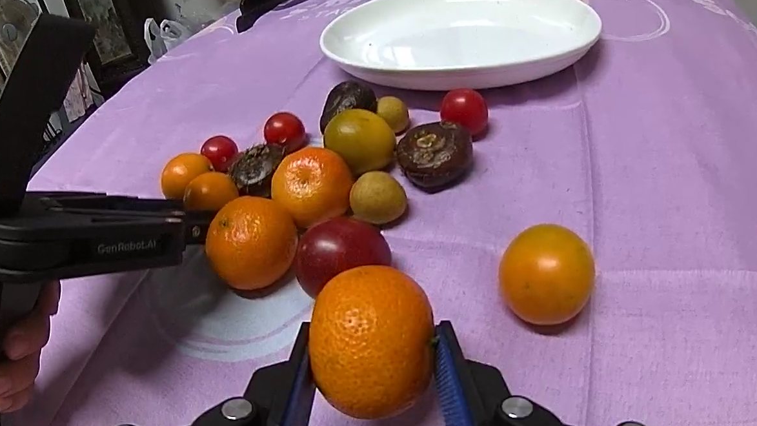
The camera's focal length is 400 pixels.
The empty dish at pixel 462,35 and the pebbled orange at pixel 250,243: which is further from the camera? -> Of the empty dish at pixel 462,35 and the pebbled orange at pixel 250,243, the one sitting further away is the empty dish.
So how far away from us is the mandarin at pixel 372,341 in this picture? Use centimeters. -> The mandarin at pixel 372,341 lies at roughly 9.6 cm from the camera.
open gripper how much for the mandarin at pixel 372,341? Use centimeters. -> To fit around the mandarin at pixel 372,341, the fingers should spread 3.3 cm.
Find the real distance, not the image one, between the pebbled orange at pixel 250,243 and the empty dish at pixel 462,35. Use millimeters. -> Going straight from the pebbled orange at pixel 250,243 to the empty dish at pixel 462,35 covers 295 mm.
